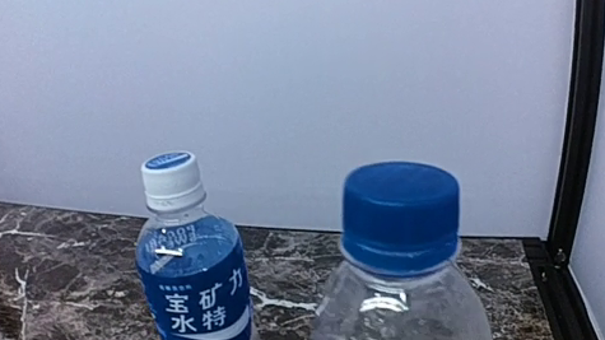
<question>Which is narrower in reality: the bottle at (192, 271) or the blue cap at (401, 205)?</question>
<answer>The blue cap.</answer>
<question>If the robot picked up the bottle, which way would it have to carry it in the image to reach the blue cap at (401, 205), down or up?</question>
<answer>Up.</answer>
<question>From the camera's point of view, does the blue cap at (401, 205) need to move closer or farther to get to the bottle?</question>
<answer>Farther.</answer>
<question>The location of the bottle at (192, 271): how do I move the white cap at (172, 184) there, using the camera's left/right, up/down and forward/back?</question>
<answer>Right: 0.8 cm, down: 4.4 cm, forward: 0.3 cm.</answer>
